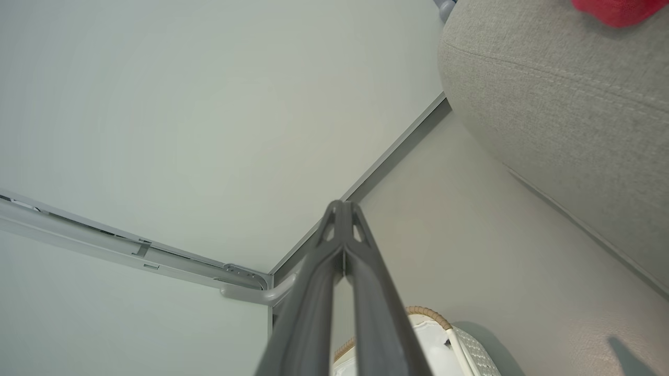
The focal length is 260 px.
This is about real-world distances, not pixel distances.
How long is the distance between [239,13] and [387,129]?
0.418 metres

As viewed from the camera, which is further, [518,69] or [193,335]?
[193,335]

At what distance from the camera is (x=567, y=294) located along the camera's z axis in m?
0.360

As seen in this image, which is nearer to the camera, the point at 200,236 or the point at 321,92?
the point at 321,92

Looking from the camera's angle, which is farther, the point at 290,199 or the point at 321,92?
the point at 290,199

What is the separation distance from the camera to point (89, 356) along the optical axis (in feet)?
1.544

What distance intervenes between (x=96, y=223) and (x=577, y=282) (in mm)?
1043

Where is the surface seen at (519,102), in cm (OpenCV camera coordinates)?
(16.5, -7.6, 22.5)

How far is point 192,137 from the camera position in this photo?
59.5cm

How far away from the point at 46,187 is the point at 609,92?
3.203 ft

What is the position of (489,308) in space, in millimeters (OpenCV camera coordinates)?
(265, 207, 430)

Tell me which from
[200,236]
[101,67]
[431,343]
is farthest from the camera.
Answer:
[200,236]

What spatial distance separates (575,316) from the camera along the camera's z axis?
34.2 cm

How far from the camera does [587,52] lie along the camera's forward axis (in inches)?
6.43

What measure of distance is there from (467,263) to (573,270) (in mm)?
161

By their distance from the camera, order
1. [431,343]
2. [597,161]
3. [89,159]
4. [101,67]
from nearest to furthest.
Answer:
[597,161], [431,343], [101,67], [89,159]

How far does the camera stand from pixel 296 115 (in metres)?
0.613

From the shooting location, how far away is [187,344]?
0.603 m

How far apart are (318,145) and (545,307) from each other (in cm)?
54.8

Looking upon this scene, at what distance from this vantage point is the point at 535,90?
0.671 feet

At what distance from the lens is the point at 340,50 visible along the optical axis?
54.8 cm

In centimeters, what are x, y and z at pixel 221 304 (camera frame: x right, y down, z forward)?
(-32.0, 33.4, 72.7)

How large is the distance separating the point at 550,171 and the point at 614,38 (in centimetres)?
12.4
